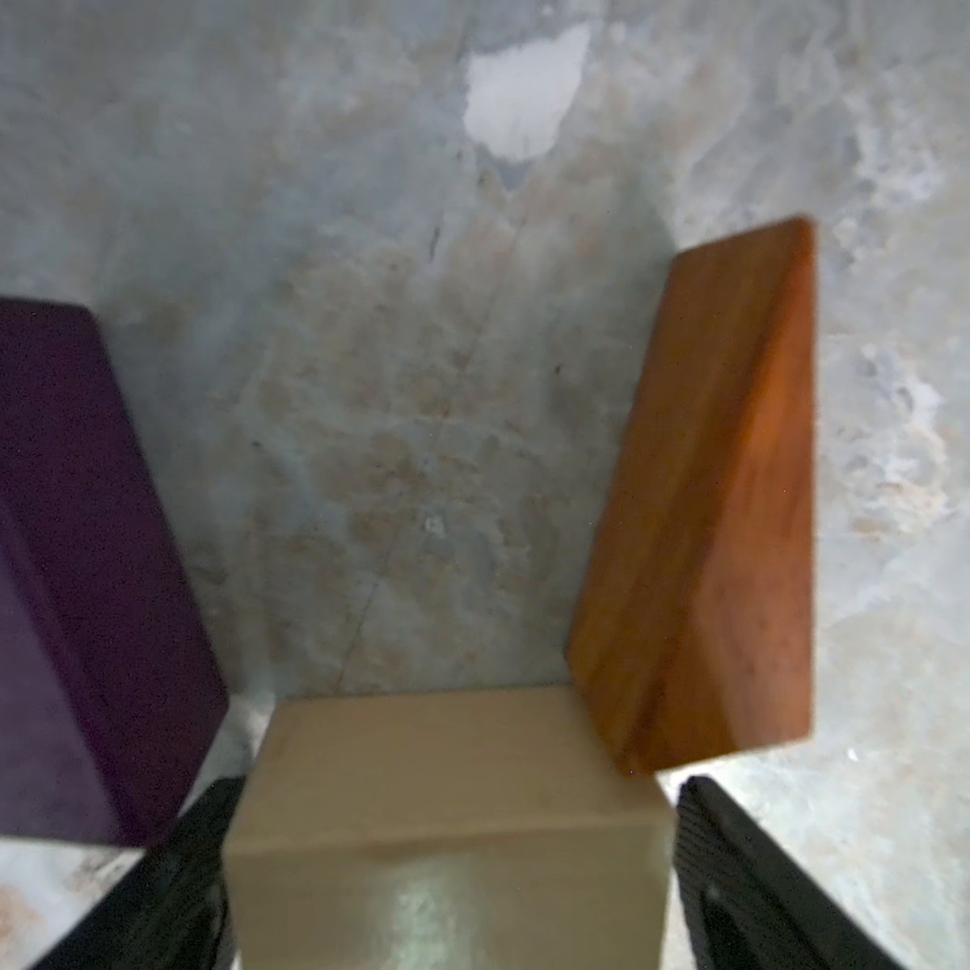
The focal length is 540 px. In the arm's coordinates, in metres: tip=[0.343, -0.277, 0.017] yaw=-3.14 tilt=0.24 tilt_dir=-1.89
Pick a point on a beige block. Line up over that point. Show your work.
Beige block: pixel (444, 833)
Spot straight below the gripper: (459, 802)
Offset right in the image ≈ -0.004 m
Offset up in the image ≈ 0.016 m, after correcting for the viewing angle (in raw pixels, the point is below the landing spot)
Image right, in the arm's axes = (cos(yaw), sin(yaw)) = (cos(-3.14), sin(-3.14)) = (-1.000, -0.002)
Image up, in the arm's axes = (-sin(yaw), cos(yaw)) = (0.002, -1.000)
Move = offset right × image right + offset up × image up = -0.004 × (-1.000, -0.002) + 0.016 × (0.002, -1.000) = (0.004, -0.016) m
Target = tip + move = (0.343, -0.277) + (0.004, -0.016) = (0.347, -0.293) m
Distance to move = √(0.004² + (-0.016)²) = 0.016 m
Already lined up (within 0.02 m)? 0.016 < 0.02, so yes
